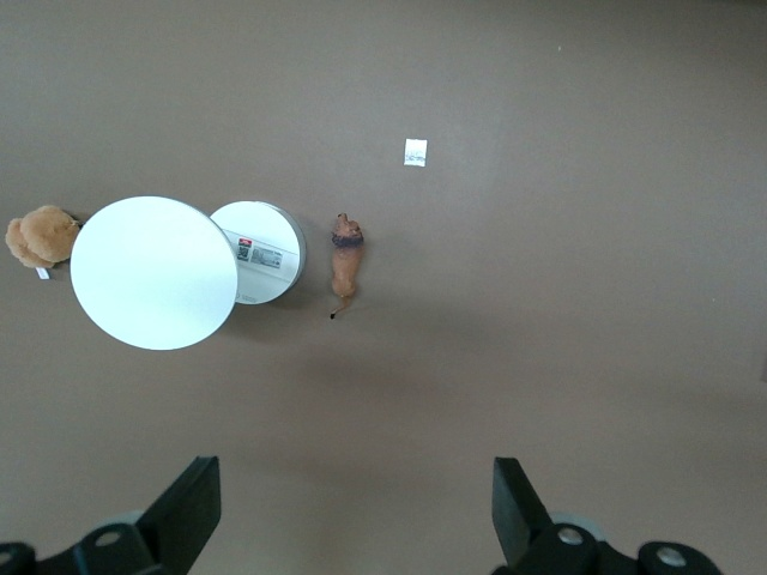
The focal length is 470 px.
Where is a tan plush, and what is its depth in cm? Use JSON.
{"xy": [41, 236], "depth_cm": 51.1}
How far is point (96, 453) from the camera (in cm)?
60.7
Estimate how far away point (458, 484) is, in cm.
60.9
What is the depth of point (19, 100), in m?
0.529
